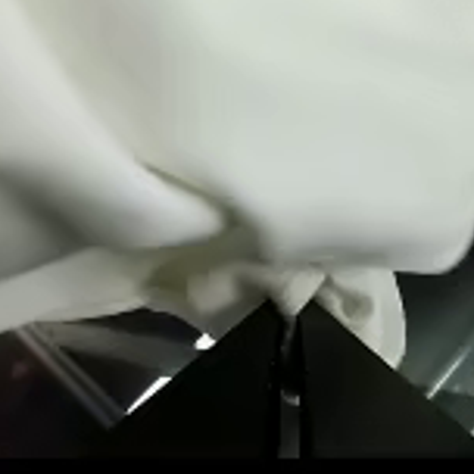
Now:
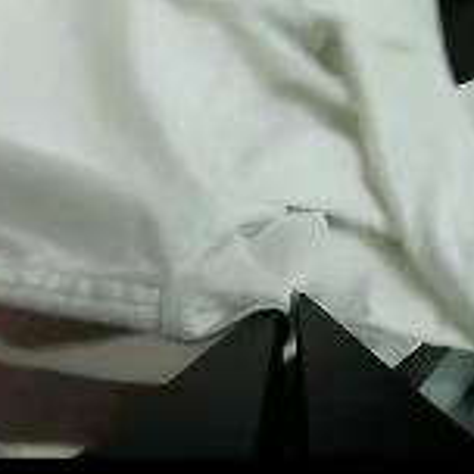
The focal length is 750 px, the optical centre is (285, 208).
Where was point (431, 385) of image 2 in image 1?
out of view
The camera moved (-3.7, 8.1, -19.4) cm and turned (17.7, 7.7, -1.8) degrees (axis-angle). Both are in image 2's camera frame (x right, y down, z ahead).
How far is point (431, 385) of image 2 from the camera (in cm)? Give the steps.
Match in image 1: out of view, so can't triangulate
Depth ≈ 57.4 cm
